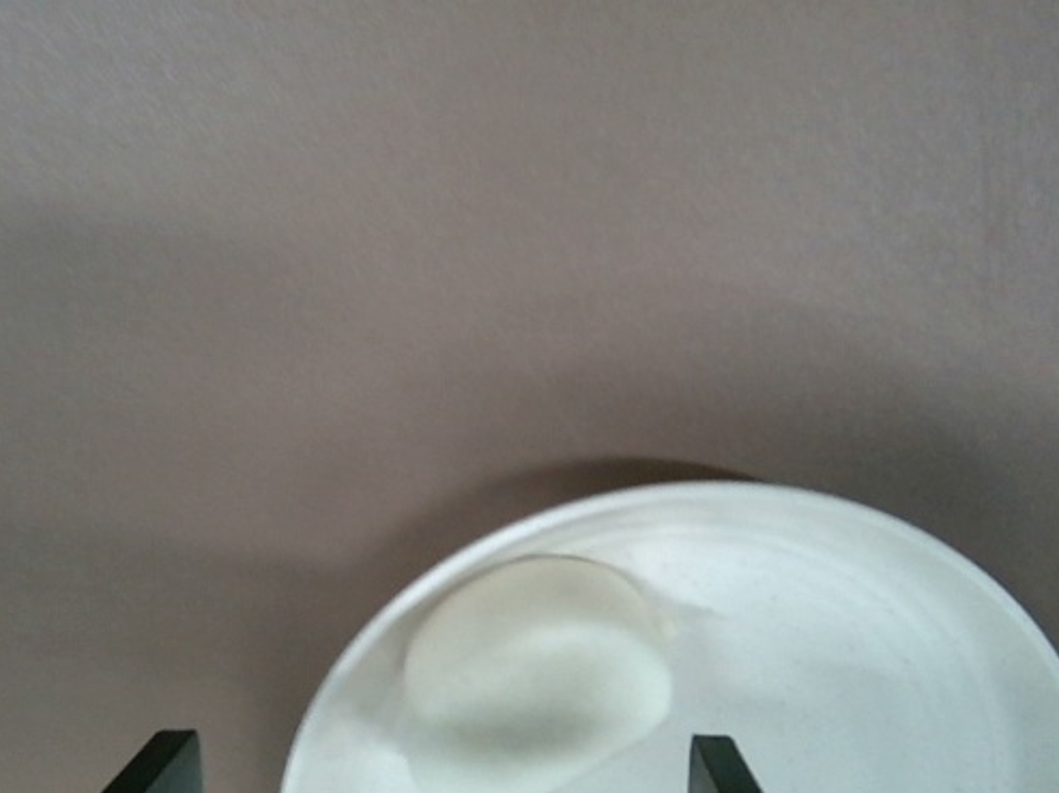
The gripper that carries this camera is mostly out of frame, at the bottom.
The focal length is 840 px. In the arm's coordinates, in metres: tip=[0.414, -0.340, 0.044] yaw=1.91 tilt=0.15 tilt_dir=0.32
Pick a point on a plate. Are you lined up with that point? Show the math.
Plate: pixel (877, 654)
Going straight down, the gripper lands at: (453, 695)
Error right in the image ≈ 0.105 m
Error up in the image ≈ 0.004 m
Image right, in the arm's axes = (cos(yaw), sin(yaw)) = (cos(1.91), sin(1.91)) = (-0.333, 0.943)
Image up, in the arm's axes = (-sin(yaw), cos(yaw)) = (-0.943, -0.333)
Move = error right · image right + error up · image up = 0.105 · (-0.333, 0.943) + 0.004 · (-0.943, -0.333) = (-0.039, 0.098) m
Goal = tip + move = (0.414, -0.340) + (-0.039, 0.098) = (0.375, -0.242) m
Length of the move = √((-0.039)² + 0.098²) = 0.105 m
Lined up (within 0.02 m)? 0.105 ≥ 0.02, so no
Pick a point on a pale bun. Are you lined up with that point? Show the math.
Pale bun: pixel (538, 686)
Going straight down, the gripper lands at: (453, 695)
Error right in the image ≈ 0.020 m
Error up in the image ≈ 0.002 m
Image right, in the arm's axes = (cos(yaw), sin(yaw)) = (cos(1.91), sin(1.91)) = (-0.333, 0.943)
Image up, in the arm's axes = (-sin(yaw), cos(yaw)) = (-0.943, -0.333)
Move = error right · image right + error up · image up = 0.020 · (-0.333, 0.943) + 0.002 · (-0.943, -0.333) = (-0.009, 0.018) m
Goal = tip + move = (0.414, -0.340) + (-0.009, 0.018) = (0.405, -0.322) m
Length of the move = √((-0.009)² + 0.018²) = 0.02012 m
Lined up (within 0.02 m)? 0.02012 ≥ 0.02, so no
